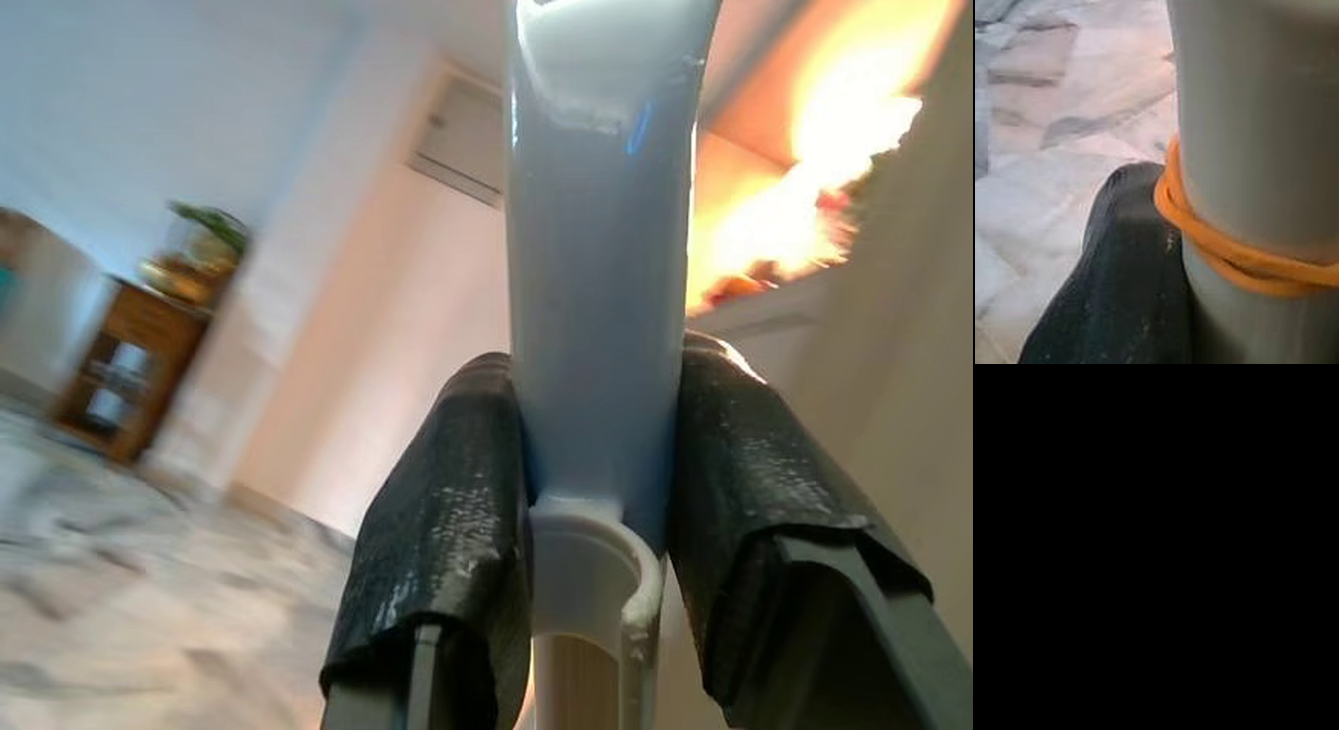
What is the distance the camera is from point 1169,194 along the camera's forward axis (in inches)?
2.62

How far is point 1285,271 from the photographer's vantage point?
6.0 centimetres

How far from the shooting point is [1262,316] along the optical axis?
65mm

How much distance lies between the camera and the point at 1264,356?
70 millimetres

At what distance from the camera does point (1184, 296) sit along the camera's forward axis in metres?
0.069

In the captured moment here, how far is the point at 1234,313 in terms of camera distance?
0.066 metres

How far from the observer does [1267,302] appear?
63 mm

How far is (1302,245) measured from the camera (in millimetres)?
60

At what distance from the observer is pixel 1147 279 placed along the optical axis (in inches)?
2.72
